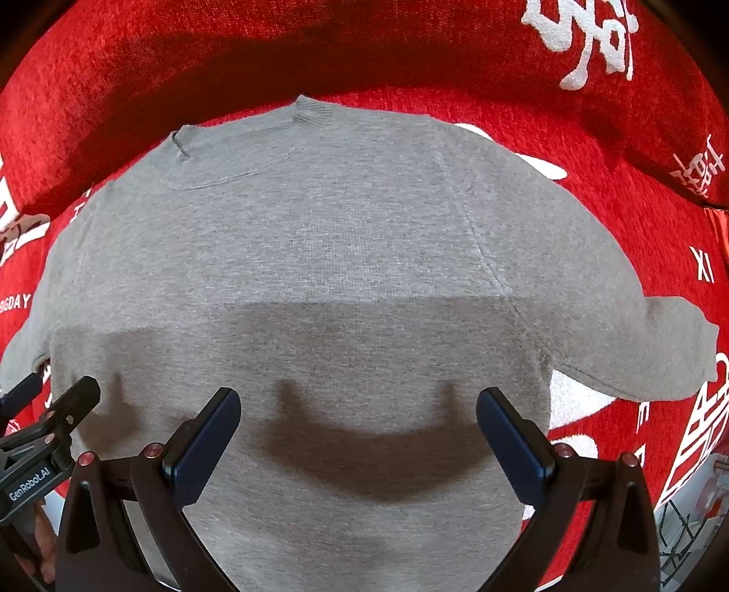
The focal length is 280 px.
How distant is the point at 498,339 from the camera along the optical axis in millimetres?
144

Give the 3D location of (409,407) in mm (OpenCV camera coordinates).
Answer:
(27, 52, 140)

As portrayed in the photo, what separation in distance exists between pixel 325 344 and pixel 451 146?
0.162m

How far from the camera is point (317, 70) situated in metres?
0.165

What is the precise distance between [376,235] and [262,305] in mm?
78

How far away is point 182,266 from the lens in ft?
0.557

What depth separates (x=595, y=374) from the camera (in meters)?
0.131

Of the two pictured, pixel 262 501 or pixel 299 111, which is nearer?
pixel 262 501

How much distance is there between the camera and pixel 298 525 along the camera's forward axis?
0.129 metres

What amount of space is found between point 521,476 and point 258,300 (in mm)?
157

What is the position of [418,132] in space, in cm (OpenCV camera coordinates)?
(4.3, -12.9, 17.3)

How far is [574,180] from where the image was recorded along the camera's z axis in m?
0.175

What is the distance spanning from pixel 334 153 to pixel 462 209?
0.095m

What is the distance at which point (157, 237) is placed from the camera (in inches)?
6.93

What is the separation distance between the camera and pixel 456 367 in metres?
0.142
